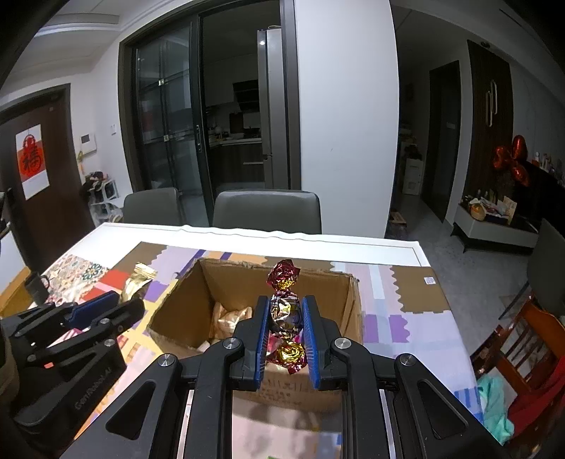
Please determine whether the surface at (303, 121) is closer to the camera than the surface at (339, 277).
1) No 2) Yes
1
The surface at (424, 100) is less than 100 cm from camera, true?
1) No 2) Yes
1
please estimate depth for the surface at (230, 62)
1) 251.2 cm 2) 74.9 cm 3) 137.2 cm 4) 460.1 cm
1
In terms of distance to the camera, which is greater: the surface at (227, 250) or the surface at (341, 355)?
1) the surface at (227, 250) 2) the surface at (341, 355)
1
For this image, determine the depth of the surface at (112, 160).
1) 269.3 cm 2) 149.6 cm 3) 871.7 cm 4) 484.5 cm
2
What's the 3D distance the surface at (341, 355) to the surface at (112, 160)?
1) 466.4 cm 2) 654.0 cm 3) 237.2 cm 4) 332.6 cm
3
